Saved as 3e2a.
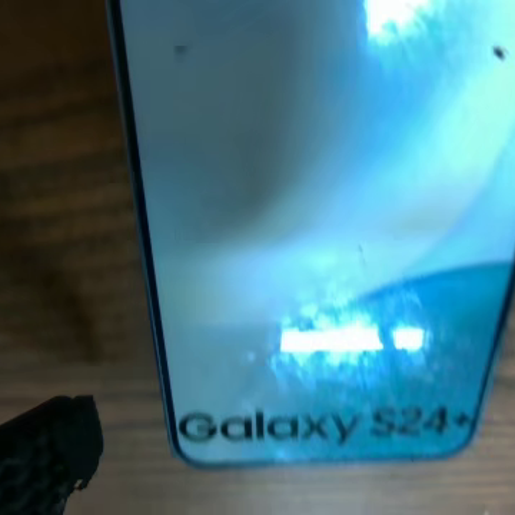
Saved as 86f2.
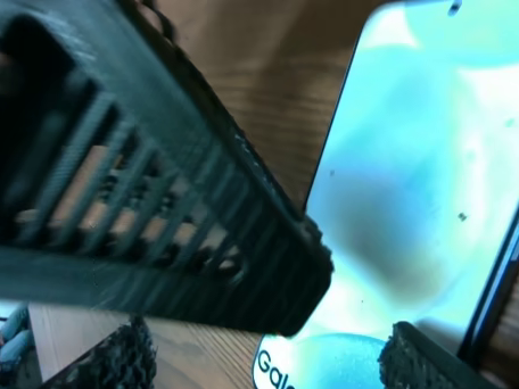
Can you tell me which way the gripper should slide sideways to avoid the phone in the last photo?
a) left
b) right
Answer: a) left
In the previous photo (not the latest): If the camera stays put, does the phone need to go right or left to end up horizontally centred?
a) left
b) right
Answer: a) left
